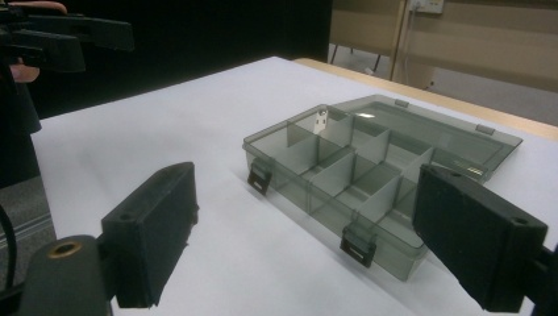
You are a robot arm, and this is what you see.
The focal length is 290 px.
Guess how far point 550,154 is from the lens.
around 32.9cm
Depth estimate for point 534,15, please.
around 114.6cm
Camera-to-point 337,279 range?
around 21.0cm
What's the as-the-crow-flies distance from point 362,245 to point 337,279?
around 3.2cm
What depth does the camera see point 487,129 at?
around 35.5cm
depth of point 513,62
around 126.0cm
